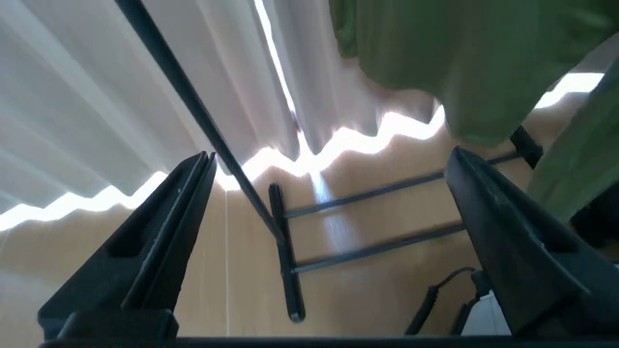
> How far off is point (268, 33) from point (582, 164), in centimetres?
Around 56.8 centimetres.
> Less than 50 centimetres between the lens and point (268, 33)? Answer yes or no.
No.
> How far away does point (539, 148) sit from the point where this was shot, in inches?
Around 34.6 inches.
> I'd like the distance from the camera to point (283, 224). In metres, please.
Around 0.923 metres.
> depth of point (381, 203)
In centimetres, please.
Around 91.0 centimetres.
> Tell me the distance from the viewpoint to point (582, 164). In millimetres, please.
Around 366 millimetres.
